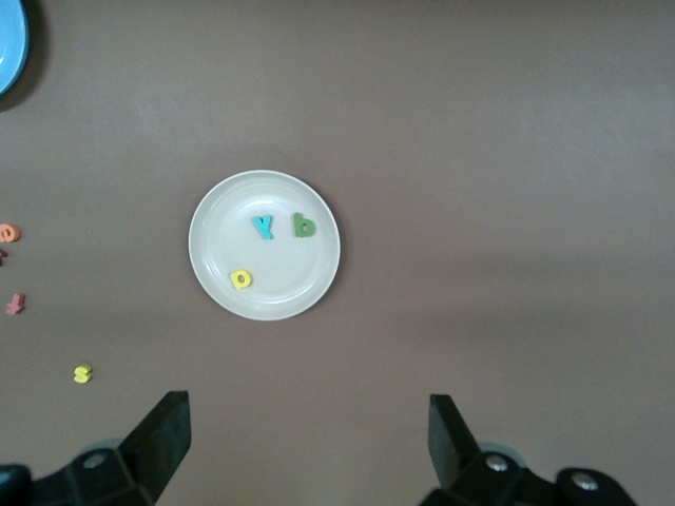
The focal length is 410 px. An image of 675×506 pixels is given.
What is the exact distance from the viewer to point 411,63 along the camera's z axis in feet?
1.665

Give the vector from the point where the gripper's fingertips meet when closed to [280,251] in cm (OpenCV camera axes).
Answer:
(-7.0, -6.4, 38.8)

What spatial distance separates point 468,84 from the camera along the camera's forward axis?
20.09 inches

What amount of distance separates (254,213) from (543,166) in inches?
15.07

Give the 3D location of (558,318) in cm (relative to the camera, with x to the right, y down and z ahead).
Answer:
(30.4, 8.9, 56.5)

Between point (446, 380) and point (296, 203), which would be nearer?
point (296, 203)

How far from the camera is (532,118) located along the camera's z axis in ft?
1.692

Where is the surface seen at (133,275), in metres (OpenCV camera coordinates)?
(-0.290, 0.029, 0.570)

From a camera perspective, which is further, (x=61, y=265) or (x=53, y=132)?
(x=61, y=265)

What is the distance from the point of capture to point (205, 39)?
50.9 cm

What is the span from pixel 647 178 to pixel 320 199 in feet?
1.397

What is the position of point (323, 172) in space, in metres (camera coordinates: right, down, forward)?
(-0.022, -0.108, 0.536)

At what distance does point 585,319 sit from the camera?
56.4cm

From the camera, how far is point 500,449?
1.985 feet

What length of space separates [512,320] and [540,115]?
275mm

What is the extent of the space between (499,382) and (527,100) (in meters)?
0.386

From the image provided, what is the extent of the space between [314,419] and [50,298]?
0.420 m

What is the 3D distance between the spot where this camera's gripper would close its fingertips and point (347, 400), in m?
0.460

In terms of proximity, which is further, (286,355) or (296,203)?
(286,355)

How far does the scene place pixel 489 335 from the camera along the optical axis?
1.878ft

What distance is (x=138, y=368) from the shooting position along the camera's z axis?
23.52 inches

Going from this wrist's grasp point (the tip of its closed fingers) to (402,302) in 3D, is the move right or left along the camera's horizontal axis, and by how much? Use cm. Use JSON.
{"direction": "right", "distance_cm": 9.7}

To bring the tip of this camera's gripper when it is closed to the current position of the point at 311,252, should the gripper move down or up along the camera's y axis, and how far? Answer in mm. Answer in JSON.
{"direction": "up", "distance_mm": 63}

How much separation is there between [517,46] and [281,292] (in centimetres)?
43.6

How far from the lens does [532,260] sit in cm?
55.1
